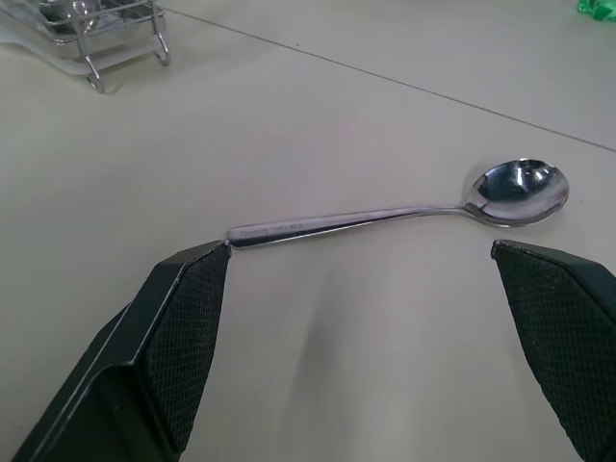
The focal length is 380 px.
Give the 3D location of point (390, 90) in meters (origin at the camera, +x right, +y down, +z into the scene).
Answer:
(0.063, -0.103, 0.277)

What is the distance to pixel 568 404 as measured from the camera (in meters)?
0.071

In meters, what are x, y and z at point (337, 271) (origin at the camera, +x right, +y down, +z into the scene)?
(0.014, 0.017, 0.161)

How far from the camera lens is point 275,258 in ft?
0.529

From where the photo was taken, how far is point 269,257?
0.161m

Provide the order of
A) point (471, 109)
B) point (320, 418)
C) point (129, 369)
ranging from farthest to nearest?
point (471, 109) → point (320, 418) → point (129, 369)

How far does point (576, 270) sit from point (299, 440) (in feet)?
0.296

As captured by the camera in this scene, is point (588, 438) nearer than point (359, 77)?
Yes

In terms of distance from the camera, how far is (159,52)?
0.909 feet

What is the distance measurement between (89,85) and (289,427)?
0.244 m

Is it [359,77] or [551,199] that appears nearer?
[551,199]

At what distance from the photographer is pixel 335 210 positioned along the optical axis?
0.184 meters

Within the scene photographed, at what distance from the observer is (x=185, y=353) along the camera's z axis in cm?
7.0

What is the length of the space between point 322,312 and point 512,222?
11.1 centimetres

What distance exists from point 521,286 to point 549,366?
0.019 m

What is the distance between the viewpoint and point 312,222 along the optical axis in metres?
0.177

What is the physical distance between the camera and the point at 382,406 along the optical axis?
12.8 centimetres

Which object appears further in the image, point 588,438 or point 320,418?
point 320,418

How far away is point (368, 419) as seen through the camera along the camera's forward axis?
125 millimetres

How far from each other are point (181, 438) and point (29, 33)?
0.296m

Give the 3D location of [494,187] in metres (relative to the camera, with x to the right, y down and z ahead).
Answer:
(0.101, -0.024, 0.201)

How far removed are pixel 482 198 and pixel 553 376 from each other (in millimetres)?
138

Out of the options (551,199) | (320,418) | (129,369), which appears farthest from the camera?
(551,199)
